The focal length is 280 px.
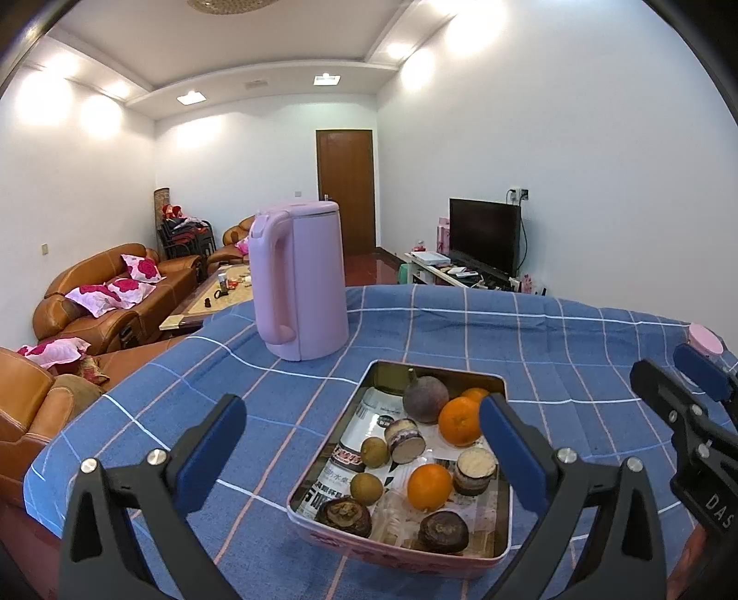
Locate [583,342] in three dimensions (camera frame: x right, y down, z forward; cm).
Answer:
(37.3, 4.5, 36.4)

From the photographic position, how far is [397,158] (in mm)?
3268

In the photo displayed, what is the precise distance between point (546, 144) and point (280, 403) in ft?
5.847

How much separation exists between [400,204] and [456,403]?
11.790 feet

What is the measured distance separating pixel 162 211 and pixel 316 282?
422.1 centimetres

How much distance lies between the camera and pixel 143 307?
1.697 meters

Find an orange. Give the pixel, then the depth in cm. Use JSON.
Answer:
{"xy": [429, 480], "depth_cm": 18.2}

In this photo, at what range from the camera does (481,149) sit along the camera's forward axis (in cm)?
171.7

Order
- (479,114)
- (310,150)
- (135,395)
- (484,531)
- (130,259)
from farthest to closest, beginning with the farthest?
(310,150) > (130,259) > (479,114) > (135,395) > (484,531)

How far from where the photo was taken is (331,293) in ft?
1.304

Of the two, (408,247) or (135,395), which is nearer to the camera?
(135,395)

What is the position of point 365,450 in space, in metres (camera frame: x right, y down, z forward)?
(0.004, 0.116, 0.224)

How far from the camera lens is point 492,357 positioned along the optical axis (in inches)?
14.98

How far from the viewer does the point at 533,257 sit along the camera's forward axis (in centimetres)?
148.3

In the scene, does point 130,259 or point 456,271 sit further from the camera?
point 130,259

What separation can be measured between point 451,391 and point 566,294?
1.433 meters

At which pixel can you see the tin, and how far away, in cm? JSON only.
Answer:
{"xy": [397, 556], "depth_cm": 12.4}

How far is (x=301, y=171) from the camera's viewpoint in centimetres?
376.9

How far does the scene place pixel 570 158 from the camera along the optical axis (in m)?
1.005
